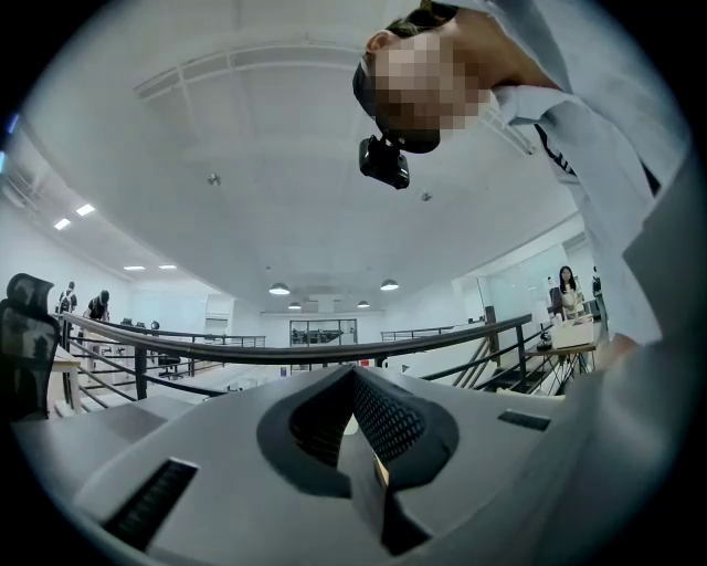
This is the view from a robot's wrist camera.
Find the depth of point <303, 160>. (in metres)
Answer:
~2.170 metres.
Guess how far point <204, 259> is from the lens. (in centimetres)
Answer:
~283.6 centimetres.
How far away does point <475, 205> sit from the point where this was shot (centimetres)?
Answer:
~272.1 centimetres.
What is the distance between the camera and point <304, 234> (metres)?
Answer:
~3.949 metres.
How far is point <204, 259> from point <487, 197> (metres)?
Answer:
~5.806 metres.
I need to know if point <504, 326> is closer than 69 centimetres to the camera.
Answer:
No.
